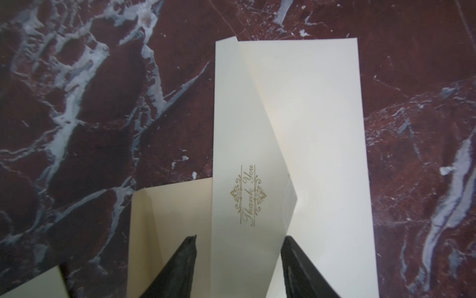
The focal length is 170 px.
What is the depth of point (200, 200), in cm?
12.2
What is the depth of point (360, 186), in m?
0.119
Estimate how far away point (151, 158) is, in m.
0.128
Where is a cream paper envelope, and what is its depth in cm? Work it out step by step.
Position in the image: (253, 201)
Edges: (213, 167), (286, 169)
Apparent size = sqrt((286 - 213)^2 + (169 - 167)^2) = 73 px
True size: about 5.4 cm
Distance = focal length * true size / apparent size = 170 * 5.4 / 73 = 12.6 cm
